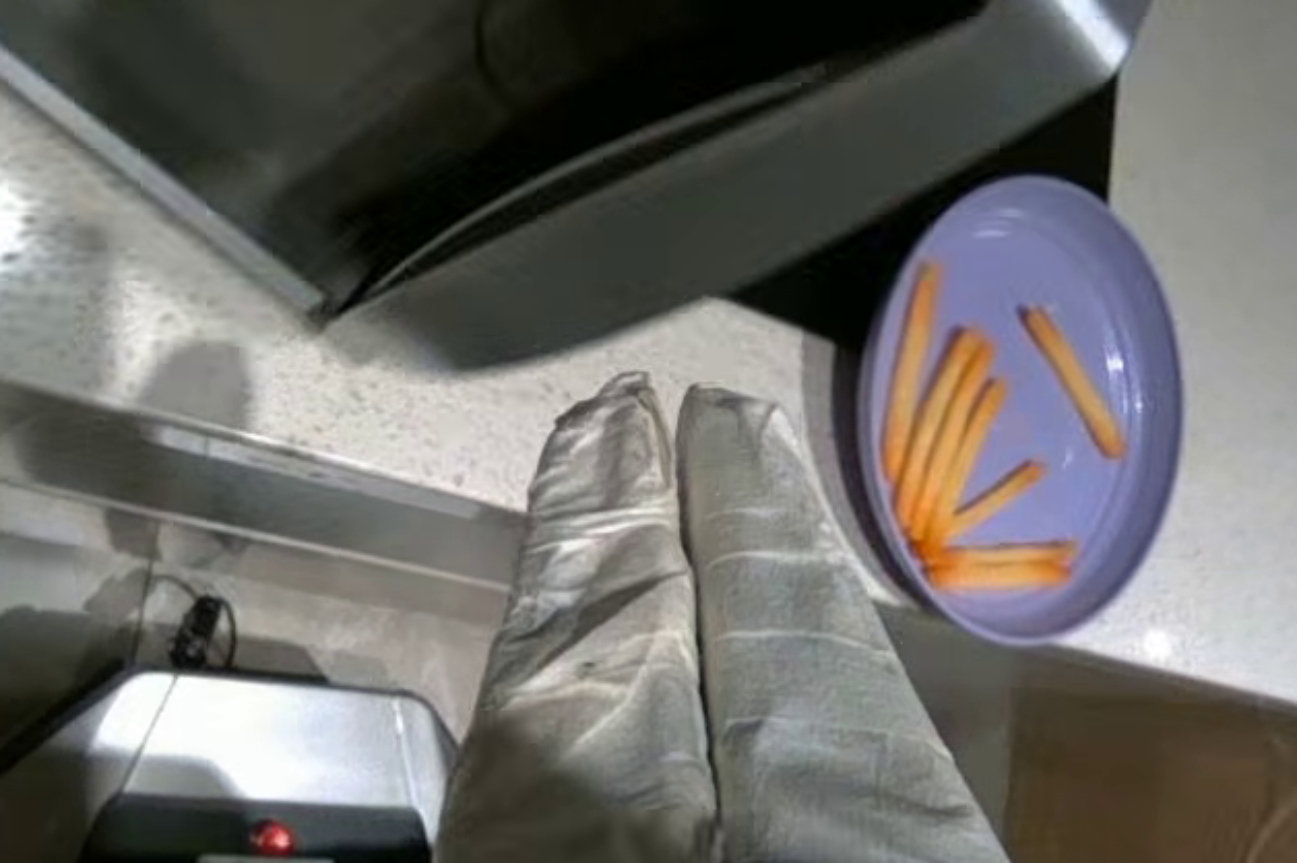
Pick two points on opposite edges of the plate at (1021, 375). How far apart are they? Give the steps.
Real size ≈ 19.9 cm
Edge pixels: (1007, 643), (1033, 177)
Size in the image = √((1033 − 1007)² + (643 − 177)²) = 467 px
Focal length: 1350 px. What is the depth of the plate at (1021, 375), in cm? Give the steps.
Depth = focal length × real size ÷ size in the image = 1350 × 19.9 ÷ 467 = 57.5 cm
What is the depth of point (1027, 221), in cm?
58.0
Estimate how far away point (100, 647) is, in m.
1.175
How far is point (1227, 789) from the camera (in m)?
0.934
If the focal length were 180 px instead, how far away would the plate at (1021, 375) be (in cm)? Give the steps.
Depth = focal length × real size ÷ size in the image = 180 × 19.9 ÷ 467 = 7.7 cm
